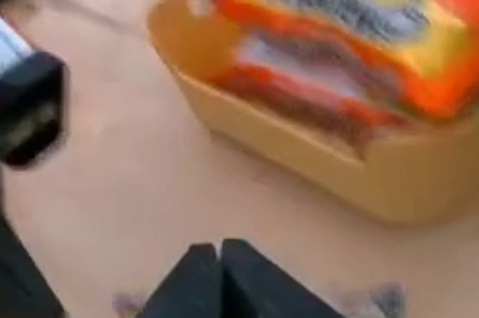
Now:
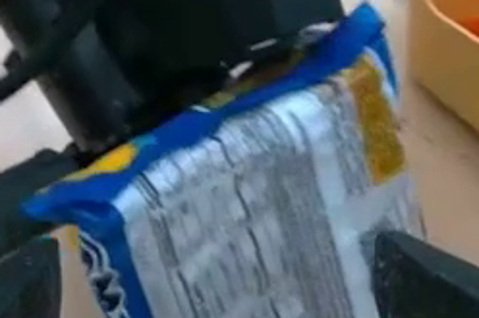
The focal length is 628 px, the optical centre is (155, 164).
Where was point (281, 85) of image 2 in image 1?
moved
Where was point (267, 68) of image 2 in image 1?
moved
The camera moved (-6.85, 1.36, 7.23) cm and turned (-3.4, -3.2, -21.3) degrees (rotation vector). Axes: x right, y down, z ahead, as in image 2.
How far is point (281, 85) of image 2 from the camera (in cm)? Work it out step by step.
Match in image 1: it moved, so can't triangulate
Depth: about 16.2 cm
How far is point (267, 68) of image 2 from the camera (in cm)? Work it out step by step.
Match in image 1: it moved, so can't triangulate
Depth: about 17.2 cm
